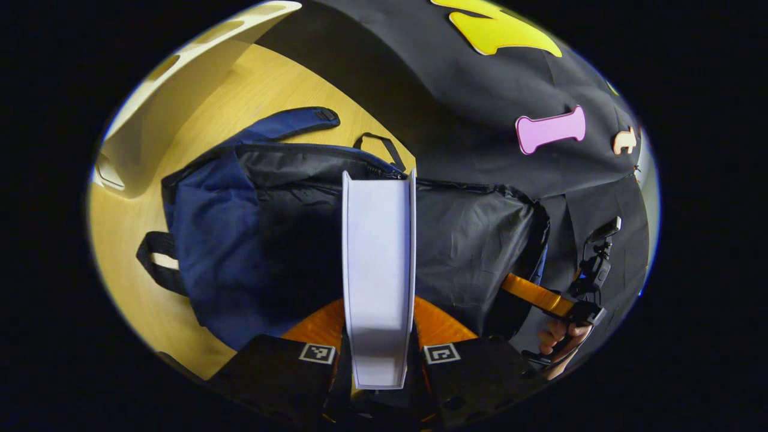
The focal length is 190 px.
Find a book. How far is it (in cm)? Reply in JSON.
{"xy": [378, 276], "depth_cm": 10.2}
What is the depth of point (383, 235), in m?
0.10
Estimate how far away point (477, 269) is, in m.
0.17
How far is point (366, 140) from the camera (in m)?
0.41
